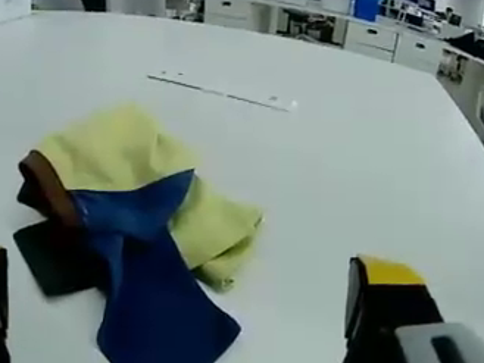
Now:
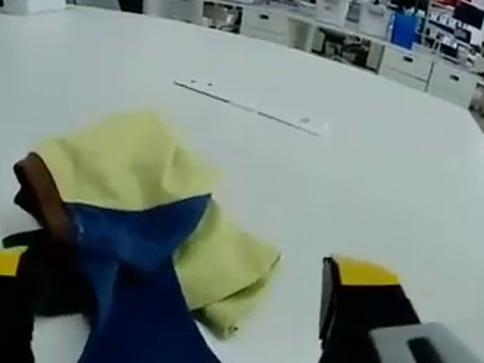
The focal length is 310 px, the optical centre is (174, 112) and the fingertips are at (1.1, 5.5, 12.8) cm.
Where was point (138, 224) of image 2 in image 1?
[136, 202]
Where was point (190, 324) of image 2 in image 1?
[191, 281]
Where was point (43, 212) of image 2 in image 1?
[50, 202]
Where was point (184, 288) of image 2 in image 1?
[182, 251]
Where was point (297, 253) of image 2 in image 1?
[277, 214]
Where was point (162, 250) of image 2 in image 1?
[158, 221]
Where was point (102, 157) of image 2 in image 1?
[95, 148]
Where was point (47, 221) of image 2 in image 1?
[54, 209]
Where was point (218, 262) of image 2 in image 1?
[207, 226]
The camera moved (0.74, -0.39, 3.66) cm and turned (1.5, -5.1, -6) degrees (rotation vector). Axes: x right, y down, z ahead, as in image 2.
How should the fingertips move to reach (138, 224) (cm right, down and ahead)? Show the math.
In image 1: (136, 202)
Lens distortion: too large to triangulate
Depth ≈ 22.5 cm
Right of the camera ≈ -2.8 cm
Down from the camera ≈ 8.6 cm
Offset = (right, down, depth) - fingertips = (-2.8, 8.6, 22.5) - (1.1, 5.5, 12.8) = (-3.9, 3.1, 9.7) cm
If I closed now, would that point be between the fingertips? no
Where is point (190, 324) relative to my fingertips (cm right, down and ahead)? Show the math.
In image 1: (191, 281)
Lens distortion: too large to triangulate
Depth ≈ 17.5 cm
Right of the camera ≈ 1.0 cm
Down from the camera ≈ 14.4 cm
Offset = (right, down, depth) - fingertips = (1.0, 14.4, 17.5) - (1.1, 5.5, 12.8) = (-0.1, 8.9, 4.7) cm
If I closed now, would that point be between the fingertips? no
